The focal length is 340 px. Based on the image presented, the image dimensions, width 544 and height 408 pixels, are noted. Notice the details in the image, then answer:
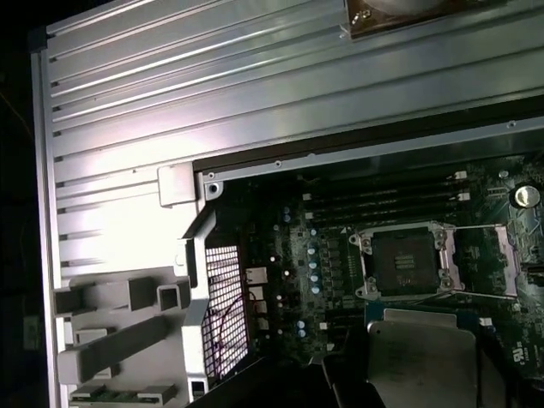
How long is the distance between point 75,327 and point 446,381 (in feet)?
1.594

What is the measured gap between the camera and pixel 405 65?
1.162 feet

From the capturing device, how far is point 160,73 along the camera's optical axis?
0.449 meters

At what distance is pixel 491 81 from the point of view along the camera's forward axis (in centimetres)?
32.8

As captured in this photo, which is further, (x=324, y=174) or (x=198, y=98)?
(x=198, y=98)

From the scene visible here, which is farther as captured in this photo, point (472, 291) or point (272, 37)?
point (272, 37)

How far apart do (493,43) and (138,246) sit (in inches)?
17.90

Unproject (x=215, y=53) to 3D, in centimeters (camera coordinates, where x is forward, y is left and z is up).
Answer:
(42.5, 7.0, 18.7)

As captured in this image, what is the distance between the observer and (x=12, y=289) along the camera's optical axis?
1.306 metres

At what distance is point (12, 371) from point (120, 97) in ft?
4.492

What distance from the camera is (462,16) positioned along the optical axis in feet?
1.115

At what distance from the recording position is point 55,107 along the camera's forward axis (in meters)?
0.509

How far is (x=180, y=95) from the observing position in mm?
435

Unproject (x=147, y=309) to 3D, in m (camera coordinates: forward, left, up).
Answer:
(0.421, 0.156, -0.131)

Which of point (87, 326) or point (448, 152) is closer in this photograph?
point (448, 152)

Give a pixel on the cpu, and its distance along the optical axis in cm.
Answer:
(419, 359), 11.6 cm

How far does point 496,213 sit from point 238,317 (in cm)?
24.9

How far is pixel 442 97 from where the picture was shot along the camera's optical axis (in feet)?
1.119
